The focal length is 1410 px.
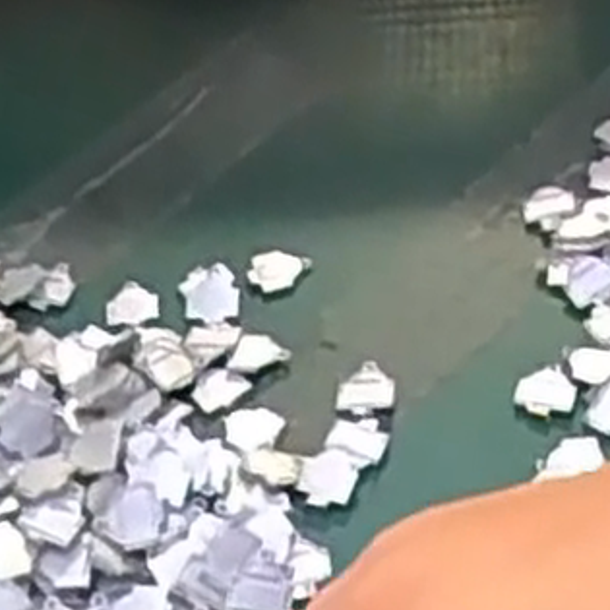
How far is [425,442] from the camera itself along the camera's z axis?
1.110 feet

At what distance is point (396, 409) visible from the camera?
34.5 centimetres

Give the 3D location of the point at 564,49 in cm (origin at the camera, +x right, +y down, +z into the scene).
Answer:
(8.3, -8.1, 44.2)

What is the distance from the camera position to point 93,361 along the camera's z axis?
1.165 feet

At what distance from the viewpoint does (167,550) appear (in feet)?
1.037

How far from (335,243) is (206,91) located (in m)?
0.086

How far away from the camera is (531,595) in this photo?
21.1 centimetres

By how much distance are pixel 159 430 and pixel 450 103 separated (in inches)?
5.89

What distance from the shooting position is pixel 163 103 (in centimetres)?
44.9

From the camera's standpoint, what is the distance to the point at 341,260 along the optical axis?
0.385 m

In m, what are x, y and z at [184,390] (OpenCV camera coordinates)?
(-0.030, 0.021, 0.356)

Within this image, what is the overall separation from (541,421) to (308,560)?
6.7 centimetres

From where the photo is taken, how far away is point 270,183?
40.9 centimetres

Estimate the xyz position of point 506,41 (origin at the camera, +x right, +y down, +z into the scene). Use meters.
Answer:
(0.065, -0.085, 0.448)

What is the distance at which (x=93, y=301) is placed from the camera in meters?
0.385
